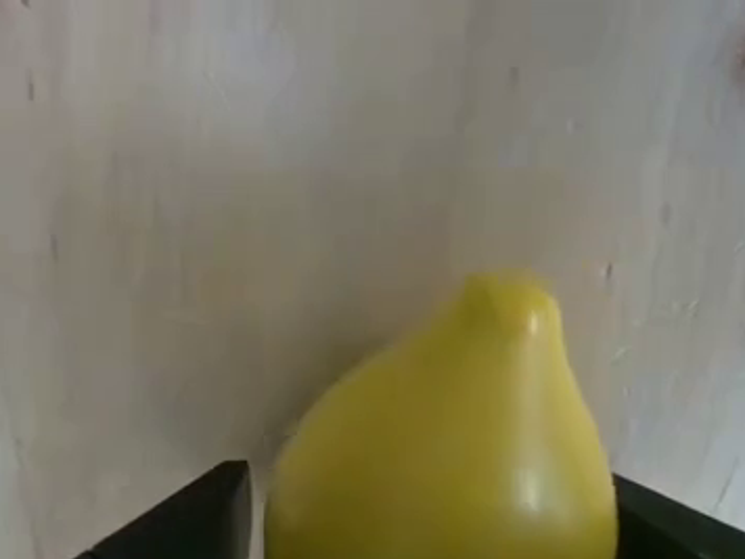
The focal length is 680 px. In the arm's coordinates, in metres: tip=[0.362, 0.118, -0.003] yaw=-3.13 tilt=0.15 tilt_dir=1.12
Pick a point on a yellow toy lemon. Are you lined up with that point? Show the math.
Yellow toy lemon: at (440, 522)
Going straight down, the gripper lands at: (429, 490)
Gap right in the picture: about 0.000 m
Gap up in the picture: about 0.018 m (measured in the arm's xy plane; from this camera angle, the point appears below the landing spot)
Picture right, in the arm's axes = (cos(yaw), sin(yaw)) = (cos(-3.13), sin(-3.13)) = (-1.000, -0.012)
Picture up, in the arm's axes = (-sin(yaw), cos(yaw)) = (0.012, -1.000)
Move = gap right * picture right + gap up * picture up = 0.000 * (-1.000, -0.012) + 0.018 * (0.012, -1.000) = (0.000, -0.018) m
Goal = tip + move = (0.362, 0.118) + (0.000, -0.018) = (0.362, 0.100) m
Distance to move = sqrt(0.000^2 + (-0.018)^2) = 0.018 m
Lined up (within 0.02 m)? 0.018 < 0.02, so yes
